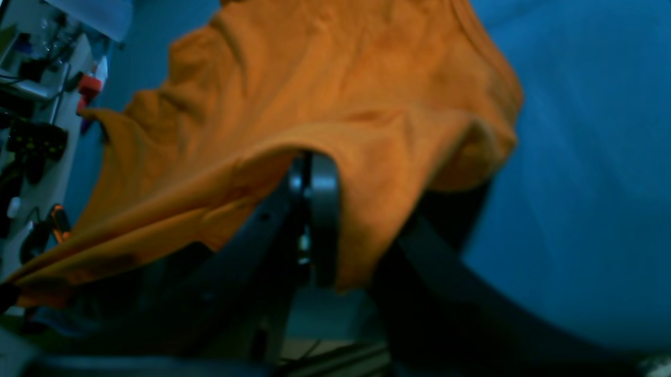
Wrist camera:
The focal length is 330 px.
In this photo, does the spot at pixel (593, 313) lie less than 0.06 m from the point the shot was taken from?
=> no
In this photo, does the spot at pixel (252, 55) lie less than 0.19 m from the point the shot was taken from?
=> no
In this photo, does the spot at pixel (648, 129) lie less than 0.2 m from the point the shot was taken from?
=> yes
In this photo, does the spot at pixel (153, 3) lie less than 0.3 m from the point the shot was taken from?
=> no
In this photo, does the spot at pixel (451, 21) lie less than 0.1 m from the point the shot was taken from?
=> no
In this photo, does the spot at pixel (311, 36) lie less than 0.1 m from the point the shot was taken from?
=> no
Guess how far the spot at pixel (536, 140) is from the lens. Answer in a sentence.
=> The spot at pixel (536, 140) has a depth from the camera of 0.163 m.
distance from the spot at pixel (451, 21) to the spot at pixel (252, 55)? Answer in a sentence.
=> The 3D distance between the spot at pixel (451, 21) and the spot at pixel (252, 55) comes to 0.170 m.
